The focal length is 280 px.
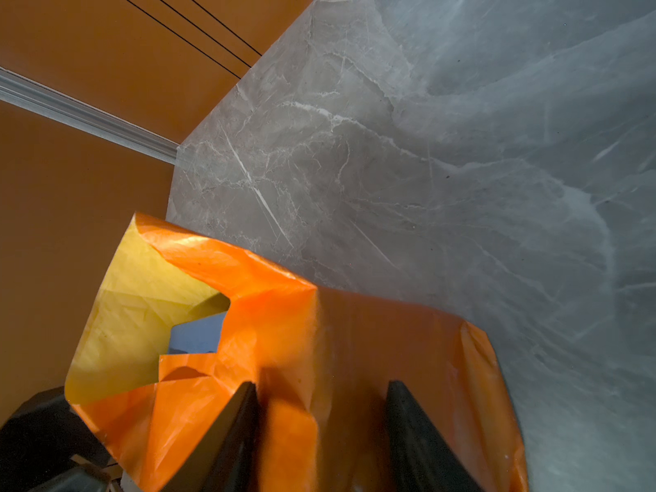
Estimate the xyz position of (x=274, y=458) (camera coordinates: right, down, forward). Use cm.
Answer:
(-1.5, 5.4, 7.7)

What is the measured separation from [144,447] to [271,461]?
0.096 meters

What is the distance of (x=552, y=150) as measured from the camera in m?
0.157

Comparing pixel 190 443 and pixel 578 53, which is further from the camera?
pixel 578 53

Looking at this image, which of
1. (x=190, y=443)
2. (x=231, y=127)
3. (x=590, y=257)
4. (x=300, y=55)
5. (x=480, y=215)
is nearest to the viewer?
(x=190, y=443)

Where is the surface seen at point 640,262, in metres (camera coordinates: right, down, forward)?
(0.140, 0.007, 0.128)

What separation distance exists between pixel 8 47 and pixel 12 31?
0.152 feet

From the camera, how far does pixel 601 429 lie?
0.421ft

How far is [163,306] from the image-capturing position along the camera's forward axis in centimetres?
15.8

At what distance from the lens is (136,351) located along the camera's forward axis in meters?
0.154

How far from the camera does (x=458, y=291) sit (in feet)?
0.585

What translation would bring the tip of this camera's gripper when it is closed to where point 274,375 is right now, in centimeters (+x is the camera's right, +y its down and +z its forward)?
(-1.3, -1.1, -1.1)

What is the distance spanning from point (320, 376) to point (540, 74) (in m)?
0.206

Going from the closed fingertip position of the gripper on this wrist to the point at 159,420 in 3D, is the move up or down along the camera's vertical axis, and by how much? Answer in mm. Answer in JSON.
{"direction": "down", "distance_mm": 28}

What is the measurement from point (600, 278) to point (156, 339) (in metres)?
0.234

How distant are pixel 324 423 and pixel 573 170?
6.78 inches

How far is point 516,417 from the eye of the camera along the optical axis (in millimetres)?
148

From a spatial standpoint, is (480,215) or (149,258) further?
(480,215)

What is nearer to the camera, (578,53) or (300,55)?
(578,53)

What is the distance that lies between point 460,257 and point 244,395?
5.94 inches

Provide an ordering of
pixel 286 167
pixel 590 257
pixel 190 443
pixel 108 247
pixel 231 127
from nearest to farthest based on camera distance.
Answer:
pixel 190 443 → pixel 590 257 → pixel 286 167 → pixel 231 127 → pixel 108 247

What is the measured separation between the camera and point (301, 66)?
0.356 metres

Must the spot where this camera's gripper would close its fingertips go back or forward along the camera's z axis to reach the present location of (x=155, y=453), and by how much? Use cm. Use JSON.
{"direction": "forward", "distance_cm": 2.8}

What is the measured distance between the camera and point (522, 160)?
16.6 centimetres

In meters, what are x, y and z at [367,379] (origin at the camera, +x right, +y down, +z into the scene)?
(0.012, 0.038, 0.087)

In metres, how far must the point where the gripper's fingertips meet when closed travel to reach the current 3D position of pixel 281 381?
0.020

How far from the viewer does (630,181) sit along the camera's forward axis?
13.4 cm
